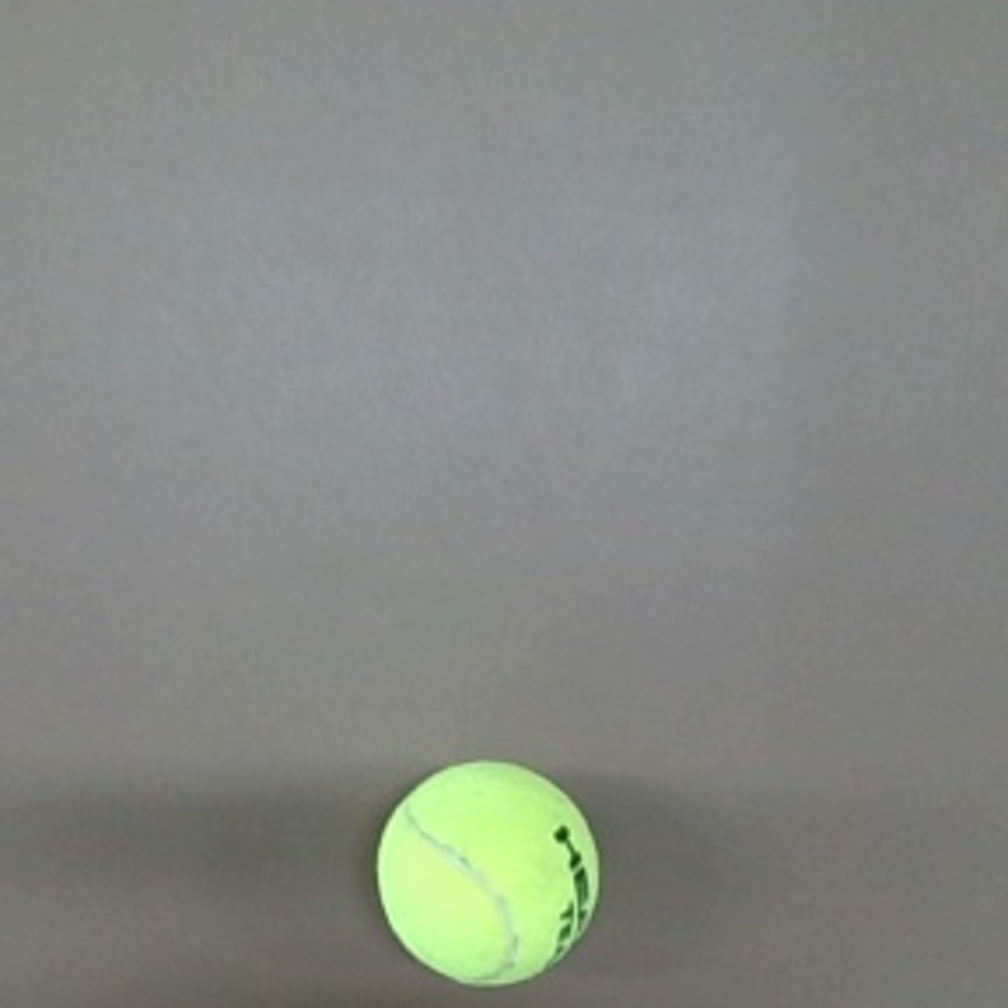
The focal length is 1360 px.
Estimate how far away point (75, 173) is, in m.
0.42
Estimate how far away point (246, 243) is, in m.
0.42
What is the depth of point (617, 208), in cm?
41.3
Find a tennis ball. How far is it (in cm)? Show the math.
Position in the image: (488, 876)
Endpoints: (376, 873), (600, 873)
Apparent size = 600 - 376 = 224 px
Actual size ~ 6.6 cm
Depth = focal length * actual size / apparent size = 1360 * 6.6 / 224 = 40.1 cm
